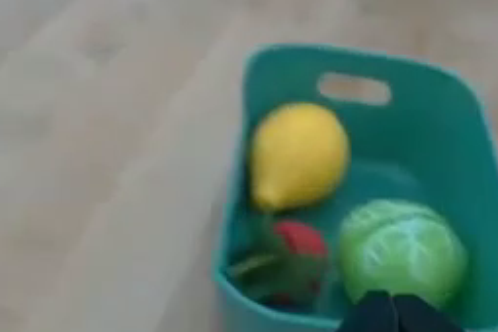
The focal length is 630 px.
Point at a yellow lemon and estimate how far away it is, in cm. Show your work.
Pixel: (299, 145)
Edge pixels: (299, 104), (299, 206)
Span in the image = 206 − 104 = 102 px
Actual span ≈ 4.5 cm
Distance = focal length × actual span ÷ span in the image = 630 × 4.5 ÷ 102 = 27.8 cm
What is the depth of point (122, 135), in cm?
31.3
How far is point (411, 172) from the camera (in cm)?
31.5
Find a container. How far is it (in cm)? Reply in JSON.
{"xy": [420, 135], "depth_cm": 30.3}
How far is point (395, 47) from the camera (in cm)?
42.5
